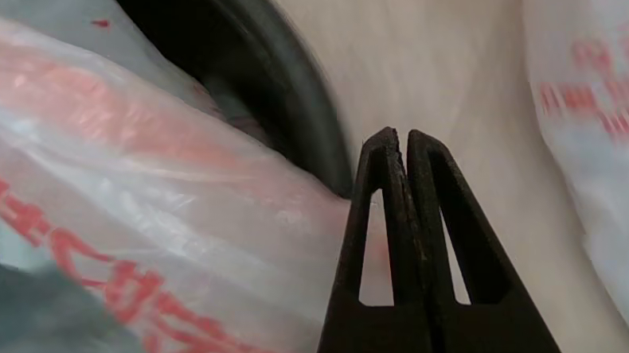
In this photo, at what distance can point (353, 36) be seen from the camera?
41.6cm

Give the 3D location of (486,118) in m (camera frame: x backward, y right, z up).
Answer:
(-0.404, 0.139, 0.047)

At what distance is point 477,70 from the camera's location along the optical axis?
0.402 meters

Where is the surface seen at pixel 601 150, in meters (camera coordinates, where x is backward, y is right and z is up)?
(-0.311, 0.183, 0.016)

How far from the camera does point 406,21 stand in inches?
16.08

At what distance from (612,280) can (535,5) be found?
8.55 inches

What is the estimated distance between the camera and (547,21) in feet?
0.880

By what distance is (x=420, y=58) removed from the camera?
1.341ft

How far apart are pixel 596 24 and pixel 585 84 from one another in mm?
42

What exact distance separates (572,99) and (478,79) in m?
0.117

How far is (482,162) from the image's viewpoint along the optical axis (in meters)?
0.407

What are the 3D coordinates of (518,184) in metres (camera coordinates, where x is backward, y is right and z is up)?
(-0.405, 0.166, -0.007)

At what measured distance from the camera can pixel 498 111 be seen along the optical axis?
403 millimetres

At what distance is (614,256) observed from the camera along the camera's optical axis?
0.351 metres

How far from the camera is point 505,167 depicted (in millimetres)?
405
